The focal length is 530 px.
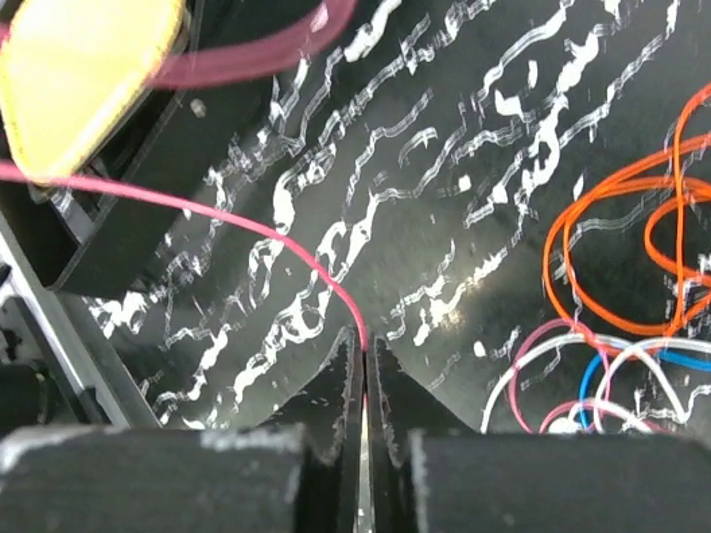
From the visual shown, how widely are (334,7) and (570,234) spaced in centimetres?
21.1

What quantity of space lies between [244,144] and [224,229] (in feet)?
0.202

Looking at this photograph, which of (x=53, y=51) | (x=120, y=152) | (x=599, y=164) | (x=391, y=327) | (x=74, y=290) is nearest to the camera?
(x=599, y=164)

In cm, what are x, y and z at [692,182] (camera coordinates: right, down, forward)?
(15.4, -3.8, 23.4)

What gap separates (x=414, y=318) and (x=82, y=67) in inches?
12.32

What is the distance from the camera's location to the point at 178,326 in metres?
0.377

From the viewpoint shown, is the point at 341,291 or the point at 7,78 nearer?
the point at 341,291

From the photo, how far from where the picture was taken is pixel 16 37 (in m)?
0.455

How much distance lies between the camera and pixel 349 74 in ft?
1.112

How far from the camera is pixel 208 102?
1.052ft

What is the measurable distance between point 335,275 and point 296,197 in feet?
0.201

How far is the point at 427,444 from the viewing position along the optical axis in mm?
34

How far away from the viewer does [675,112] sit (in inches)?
9.59

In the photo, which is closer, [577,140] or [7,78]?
[577,140]

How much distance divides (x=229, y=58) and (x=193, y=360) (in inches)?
7.79

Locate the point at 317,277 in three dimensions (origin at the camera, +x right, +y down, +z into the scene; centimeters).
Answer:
(-2.3, 0.7, 32.6)

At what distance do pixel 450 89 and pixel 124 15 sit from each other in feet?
0.795

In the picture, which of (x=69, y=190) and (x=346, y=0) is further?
(x=69, y=190)

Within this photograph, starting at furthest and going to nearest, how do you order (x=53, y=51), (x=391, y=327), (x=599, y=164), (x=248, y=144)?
(x=53, y=51)
(x=248, y=144)
(x=391, y=327)
(x=599, y=164)

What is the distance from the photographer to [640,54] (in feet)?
0.837

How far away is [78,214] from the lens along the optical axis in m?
0.422

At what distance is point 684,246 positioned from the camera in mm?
233

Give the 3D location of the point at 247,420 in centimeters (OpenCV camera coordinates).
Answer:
(-6.9, 9.8, 33.5)
